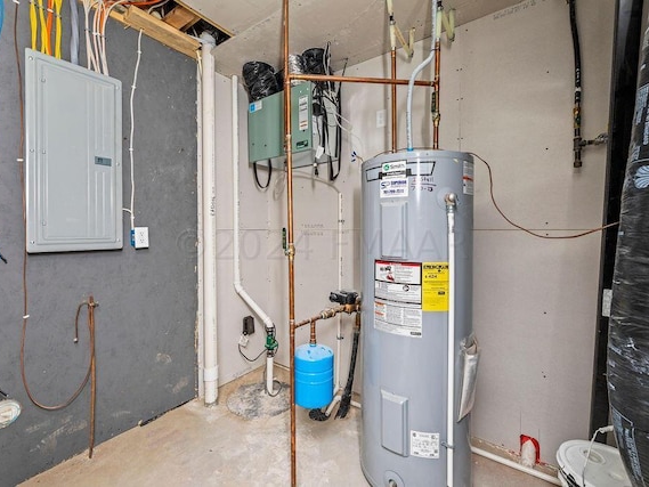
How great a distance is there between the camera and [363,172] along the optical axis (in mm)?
1452

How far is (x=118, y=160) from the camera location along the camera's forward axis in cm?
168

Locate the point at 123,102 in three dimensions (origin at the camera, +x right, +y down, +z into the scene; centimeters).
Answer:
(-111, -78, 174)

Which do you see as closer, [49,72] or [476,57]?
[49,72]

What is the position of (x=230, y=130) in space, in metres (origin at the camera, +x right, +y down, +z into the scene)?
(-0.69, -0.83, 2.32)

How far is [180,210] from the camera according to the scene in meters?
2.04

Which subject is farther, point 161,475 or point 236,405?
point 236,405

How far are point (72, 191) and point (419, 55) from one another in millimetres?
2003

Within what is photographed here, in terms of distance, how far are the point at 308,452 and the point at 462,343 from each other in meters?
1.03

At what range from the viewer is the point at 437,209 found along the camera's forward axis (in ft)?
4.13

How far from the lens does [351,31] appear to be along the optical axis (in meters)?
1.82

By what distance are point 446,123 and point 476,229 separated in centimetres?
62

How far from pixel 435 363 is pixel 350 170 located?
4.42 feet

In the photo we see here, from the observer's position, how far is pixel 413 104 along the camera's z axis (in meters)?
1.88

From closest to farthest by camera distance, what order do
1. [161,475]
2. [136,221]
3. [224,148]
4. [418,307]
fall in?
[418,307], [161,475], [136,221], [224,148]

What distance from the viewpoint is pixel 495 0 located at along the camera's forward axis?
1.54m

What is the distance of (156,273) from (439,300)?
1.63 m

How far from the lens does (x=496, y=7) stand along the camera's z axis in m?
1.59

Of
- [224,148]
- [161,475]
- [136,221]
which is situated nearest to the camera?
[161,475]

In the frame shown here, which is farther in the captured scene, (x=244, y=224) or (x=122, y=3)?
(x=244, y=224)

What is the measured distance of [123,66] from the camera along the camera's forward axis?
174 cm

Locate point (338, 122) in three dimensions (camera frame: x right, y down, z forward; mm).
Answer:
(92, -822, 2161)

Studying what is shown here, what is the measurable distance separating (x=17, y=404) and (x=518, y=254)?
2.46m
